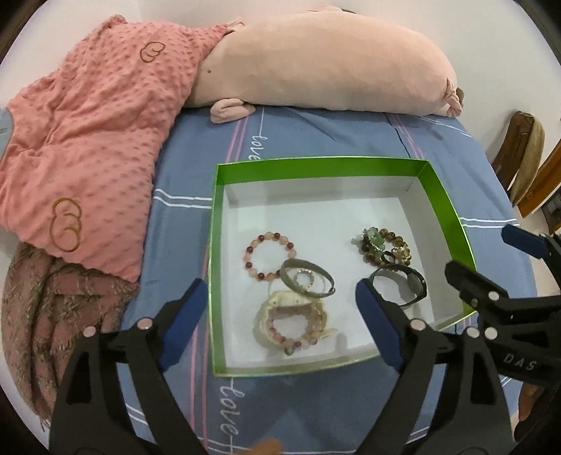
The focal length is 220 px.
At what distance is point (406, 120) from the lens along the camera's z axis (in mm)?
389

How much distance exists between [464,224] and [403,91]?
0.891ft

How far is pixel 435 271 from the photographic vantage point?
0.22 meters

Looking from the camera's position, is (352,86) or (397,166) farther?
(352,86)

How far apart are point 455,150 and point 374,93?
243 millimetres

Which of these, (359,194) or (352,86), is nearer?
(359,194)

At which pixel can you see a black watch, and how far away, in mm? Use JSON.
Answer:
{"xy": [400, 285], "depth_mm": 220}

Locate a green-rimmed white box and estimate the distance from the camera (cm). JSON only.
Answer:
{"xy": [316, 163], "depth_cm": 22.5}

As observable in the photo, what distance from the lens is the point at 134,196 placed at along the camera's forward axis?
222 mm

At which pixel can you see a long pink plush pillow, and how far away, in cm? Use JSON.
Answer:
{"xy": [326, 63], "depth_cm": 29.0}

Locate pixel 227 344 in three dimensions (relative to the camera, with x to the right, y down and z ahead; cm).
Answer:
(-5.3, 12.1, 18.6)

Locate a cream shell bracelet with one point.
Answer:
[291,324]

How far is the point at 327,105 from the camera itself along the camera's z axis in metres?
0.36

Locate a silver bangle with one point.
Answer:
[308,282]

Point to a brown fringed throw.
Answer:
[42,315]

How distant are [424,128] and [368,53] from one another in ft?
0.73

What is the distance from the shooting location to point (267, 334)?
6.98 inches

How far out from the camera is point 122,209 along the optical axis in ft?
0.66

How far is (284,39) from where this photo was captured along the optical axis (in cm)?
28.2

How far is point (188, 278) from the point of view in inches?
8.91

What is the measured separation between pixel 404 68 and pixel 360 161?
0.27 meters

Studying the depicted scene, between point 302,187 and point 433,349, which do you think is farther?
point 302,187

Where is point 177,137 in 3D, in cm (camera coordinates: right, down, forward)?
(-18.7, -15.7, 33.8)
